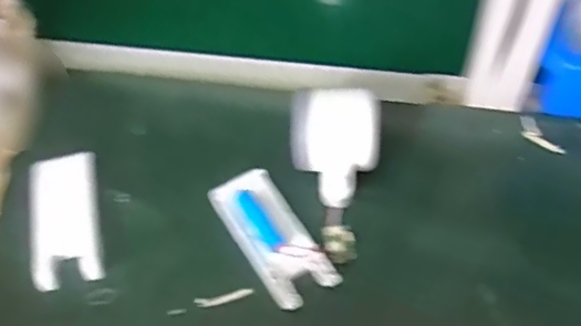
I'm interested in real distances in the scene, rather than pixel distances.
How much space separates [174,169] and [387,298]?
0.608ft

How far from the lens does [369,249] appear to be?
406 millimetres

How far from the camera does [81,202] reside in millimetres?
454

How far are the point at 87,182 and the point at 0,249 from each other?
7.3 cm

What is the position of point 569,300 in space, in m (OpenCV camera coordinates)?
(0.187, 0.092, 0.394)

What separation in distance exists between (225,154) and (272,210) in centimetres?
7.5

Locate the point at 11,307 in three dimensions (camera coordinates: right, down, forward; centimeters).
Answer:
(-18.0, 9.5, 41.5)

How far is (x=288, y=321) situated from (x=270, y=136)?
0.527ft

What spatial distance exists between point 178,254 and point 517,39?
27.0 centimetres

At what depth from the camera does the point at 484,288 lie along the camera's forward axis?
403 millimetres

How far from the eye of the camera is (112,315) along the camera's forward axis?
412 millimetres

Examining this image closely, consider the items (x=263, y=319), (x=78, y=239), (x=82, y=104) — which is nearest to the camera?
(x=263, y=319)

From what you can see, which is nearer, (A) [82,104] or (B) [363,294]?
(B) [363,294]

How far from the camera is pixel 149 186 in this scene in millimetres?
465

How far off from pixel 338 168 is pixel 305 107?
0.05 m

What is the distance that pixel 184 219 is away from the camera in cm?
44.7

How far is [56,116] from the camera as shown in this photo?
1.618 ft

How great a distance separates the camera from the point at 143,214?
0.45 meters

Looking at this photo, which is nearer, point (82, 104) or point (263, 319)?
point (263, 319)

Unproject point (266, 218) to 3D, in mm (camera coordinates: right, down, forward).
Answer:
(-16, 39, 430)

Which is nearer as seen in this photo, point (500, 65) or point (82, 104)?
point (500, 65)

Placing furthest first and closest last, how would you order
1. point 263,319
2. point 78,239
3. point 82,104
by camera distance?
point 82,104
point 78,239
point 263,319

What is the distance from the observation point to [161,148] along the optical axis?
18.80 inches
